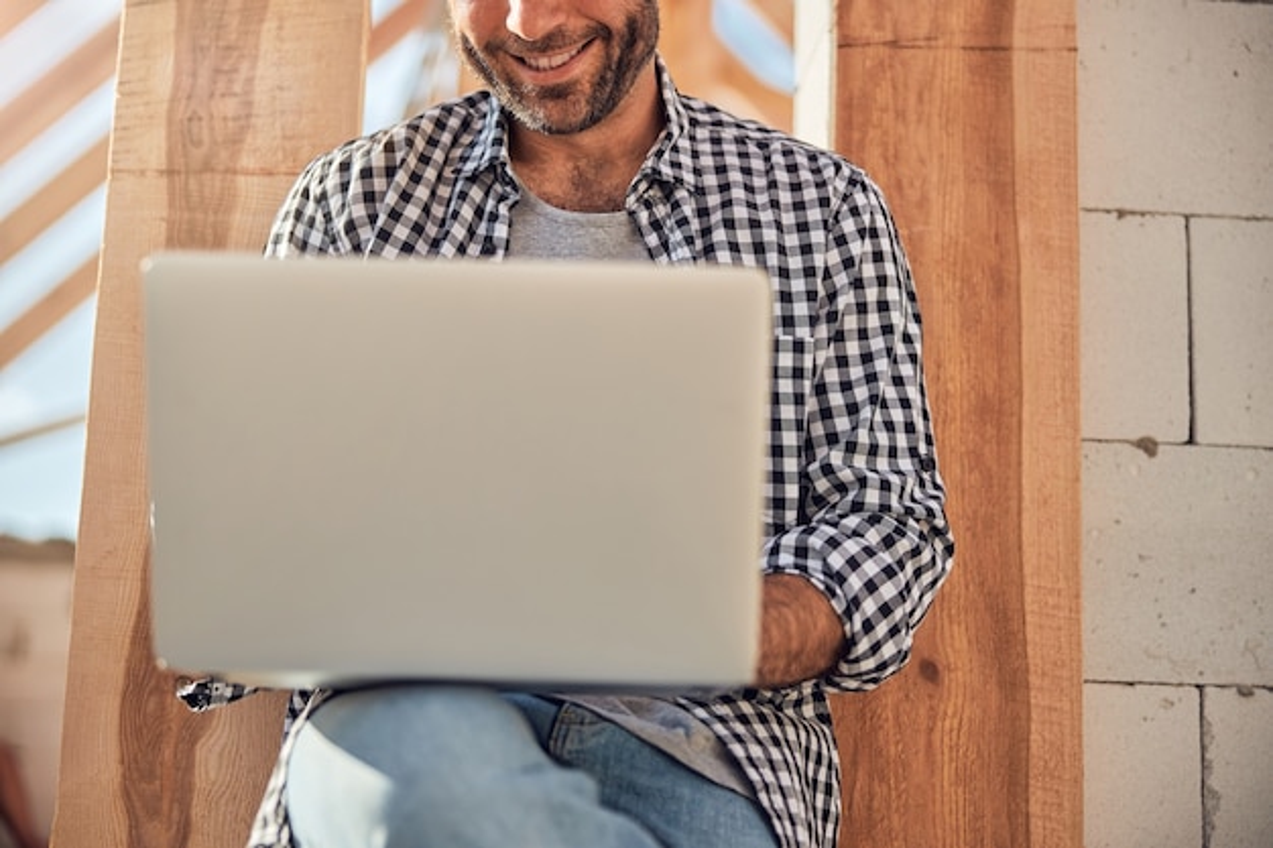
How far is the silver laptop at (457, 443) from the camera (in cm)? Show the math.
Opposite edges: (149, 471), (766, 471)
Real size ≈ 34.8 cm
Apparent size = 766 - 149 = 617 px
Focal length ≈ 1450 px
Depth = focal length * real size / apparent size = 1450 * 34.8 / 617 = 81.8 cm
